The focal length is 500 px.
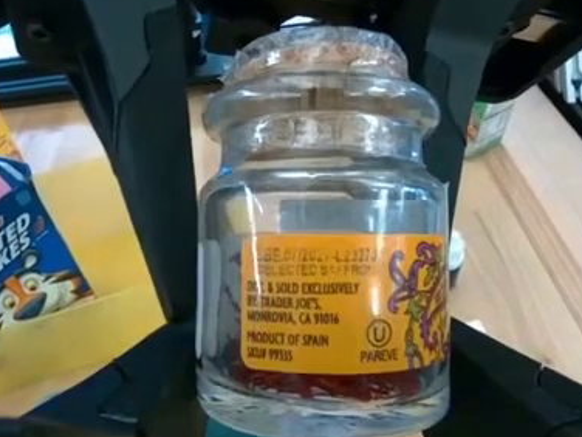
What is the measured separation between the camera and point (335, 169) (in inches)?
2.76

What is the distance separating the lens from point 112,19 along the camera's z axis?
8.3 centimetres

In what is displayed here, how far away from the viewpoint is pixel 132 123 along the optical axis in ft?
0.270

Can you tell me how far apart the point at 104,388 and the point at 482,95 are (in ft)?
0.495

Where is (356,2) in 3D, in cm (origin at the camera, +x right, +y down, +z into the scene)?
(1.7, -5.5, 13.1)

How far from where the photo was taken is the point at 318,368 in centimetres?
6.6

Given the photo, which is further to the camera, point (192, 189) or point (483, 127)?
point (483, 127)

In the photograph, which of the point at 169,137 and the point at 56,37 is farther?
the point at 56,37

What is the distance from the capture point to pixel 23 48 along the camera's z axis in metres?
0.112

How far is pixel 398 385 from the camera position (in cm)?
6.8

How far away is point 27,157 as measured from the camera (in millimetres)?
457

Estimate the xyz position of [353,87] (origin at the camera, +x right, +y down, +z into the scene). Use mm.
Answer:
(9, -18, 72)

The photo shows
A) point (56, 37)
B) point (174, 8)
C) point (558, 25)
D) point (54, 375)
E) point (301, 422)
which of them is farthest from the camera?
point (54, 375)

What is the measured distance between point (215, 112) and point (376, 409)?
0.050 metres

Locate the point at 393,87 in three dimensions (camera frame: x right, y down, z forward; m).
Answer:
(0.014, -0.019, 0.073)

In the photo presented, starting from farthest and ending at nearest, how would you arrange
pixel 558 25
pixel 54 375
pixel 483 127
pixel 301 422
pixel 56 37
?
pixel 483 127 > pixel 54 375 > pixel 558 25 > pixel 56 37 > pixel 301 422

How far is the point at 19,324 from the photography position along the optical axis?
26.7 centimetres

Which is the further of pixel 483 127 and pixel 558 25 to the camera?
pixel 483 127

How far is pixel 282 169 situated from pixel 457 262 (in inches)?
11.06

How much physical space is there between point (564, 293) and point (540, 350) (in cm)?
5.1

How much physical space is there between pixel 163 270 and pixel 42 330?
23.4 centimetres

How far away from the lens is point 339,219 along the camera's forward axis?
0.068 m

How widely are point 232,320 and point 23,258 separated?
24.2cm
